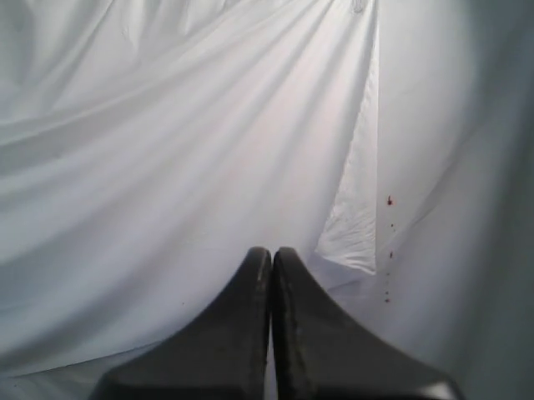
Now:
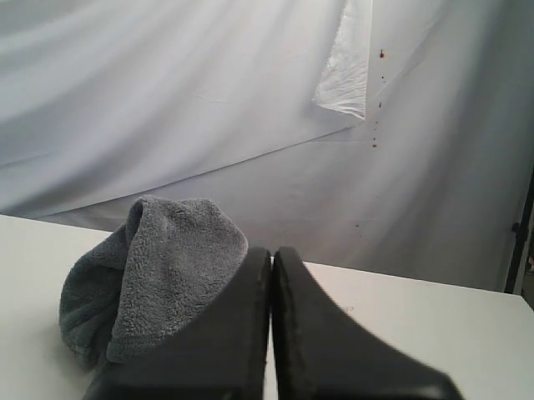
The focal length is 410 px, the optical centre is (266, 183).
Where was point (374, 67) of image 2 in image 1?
[382, 216]
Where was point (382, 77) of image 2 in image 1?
[392, 226]
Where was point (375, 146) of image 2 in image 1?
[387, 301]
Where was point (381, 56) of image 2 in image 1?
[389, 203]
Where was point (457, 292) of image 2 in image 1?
out of view
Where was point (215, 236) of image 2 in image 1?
out of view
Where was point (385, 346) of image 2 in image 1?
on the gripper
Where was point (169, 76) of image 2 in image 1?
[160, 222]
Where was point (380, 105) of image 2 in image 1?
[391, 255]
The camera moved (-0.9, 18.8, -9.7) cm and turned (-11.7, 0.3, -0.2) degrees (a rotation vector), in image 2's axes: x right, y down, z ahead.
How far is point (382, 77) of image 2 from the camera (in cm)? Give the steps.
Same point in image 1: (392, 226)
Lens distortion: small
Corrected for the turn = (392, 226) rotated by (11.7, -0.3, 0.2) degrees = (390, 142)
Disparity in y = 142 - 77 = 65 px
Pixels from centre = 142 - 183 = -41 px
Depth = (focal length * move down - pixels from centre * move ahead) / disparity = (410 * 18.8 - (-41) * (-9.7)) / 65 = (7708 - 397.7) / 65 = 7310.3 / 65 = 112.5 cm
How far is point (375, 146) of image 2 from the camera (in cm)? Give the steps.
Same point in image 1: (387, 301)
Lens distortion: small
Corrected for the turn = (387, 301) rotated by (11.7, -0.3, 0.2) degrees = (380, 215)
Disparity in y = 215 - 146 = 69 px
Pixels from centre = 215 - 183 = 32 px
Depth = (focal length * move down - pixels from centre * move ahead) / disparity = (410 * 18.8 - 32 * (-9.7)) / 69 = (7708 - (-310.4)) / 69 = 8018.4 / 69 = 116.2 cm
